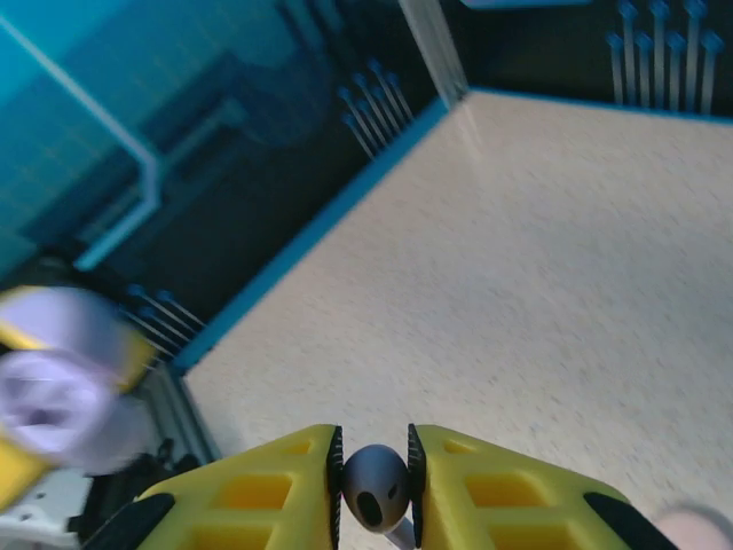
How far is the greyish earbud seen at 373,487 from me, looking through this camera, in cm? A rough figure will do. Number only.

8

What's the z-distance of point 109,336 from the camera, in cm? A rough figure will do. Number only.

12

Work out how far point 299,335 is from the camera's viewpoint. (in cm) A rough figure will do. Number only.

65

